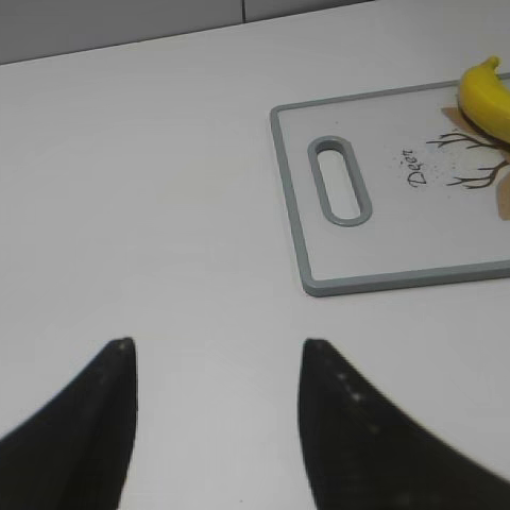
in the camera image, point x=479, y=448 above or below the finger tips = Below
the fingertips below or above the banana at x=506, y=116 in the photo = Below
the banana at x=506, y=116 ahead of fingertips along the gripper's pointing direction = 0.34 m
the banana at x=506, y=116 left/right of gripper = Right
